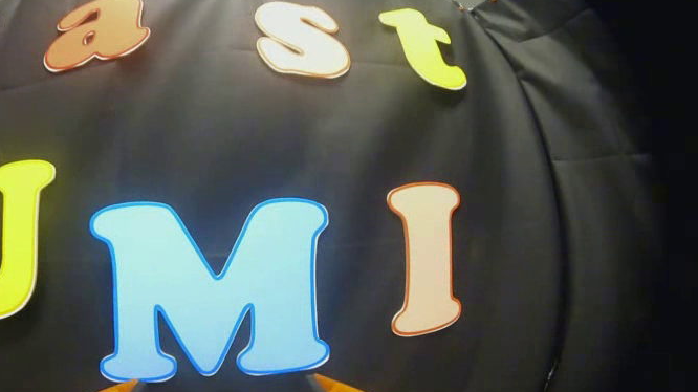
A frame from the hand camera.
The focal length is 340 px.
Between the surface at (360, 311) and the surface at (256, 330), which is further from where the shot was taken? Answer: The surface at (360, 311)
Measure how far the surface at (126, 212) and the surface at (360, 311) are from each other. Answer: 39.3 centimeters
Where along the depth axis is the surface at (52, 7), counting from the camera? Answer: 39.3 centimeters
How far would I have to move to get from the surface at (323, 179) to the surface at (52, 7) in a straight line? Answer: 71.2 centimeters
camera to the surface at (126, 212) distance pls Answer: 38.0 centimeters
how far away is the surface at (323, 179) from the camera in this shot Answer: 52.2 centimeters
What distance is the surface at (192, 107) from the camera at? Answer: 46.7 centimeters
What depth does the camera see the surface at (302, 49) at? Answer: 57.8 centimeters
